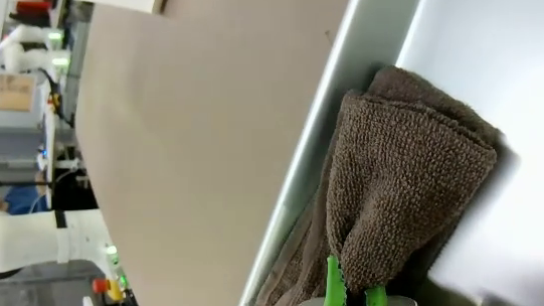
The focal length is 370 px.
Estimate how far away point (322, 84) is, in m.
0.152
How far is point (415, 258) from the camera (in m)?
0.135
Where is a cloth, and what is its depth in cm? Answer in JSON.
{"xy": [411, 153], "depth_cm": 11.8}
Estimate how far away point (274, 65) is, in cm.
21.4
